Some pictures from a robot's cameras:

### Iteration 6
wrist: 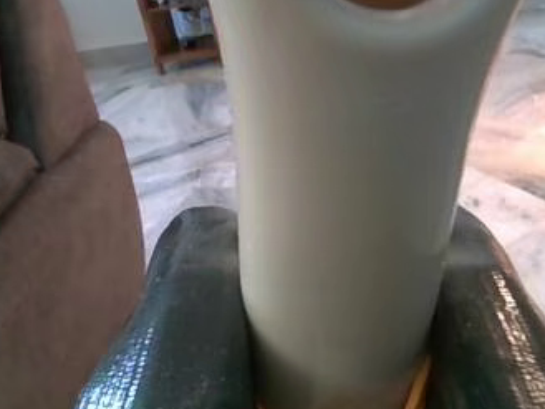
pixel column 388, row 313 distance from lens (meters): 0.063
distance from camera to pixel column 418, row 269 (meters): 0.062

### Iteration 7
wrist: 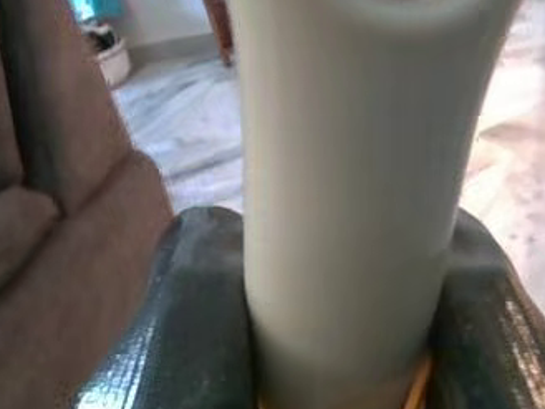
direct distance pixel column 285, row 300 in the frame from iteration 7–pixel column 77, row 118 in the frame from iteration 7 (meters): 0.923
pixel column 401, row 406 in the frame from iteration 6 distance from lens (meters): 0.069
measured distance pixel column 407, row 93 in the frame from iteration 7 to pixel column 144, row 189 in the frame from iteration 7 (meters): 0.989
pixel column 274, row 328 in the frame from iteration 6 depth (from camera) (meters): 0.066
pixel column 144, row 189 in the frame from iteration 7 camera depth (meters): 1.046
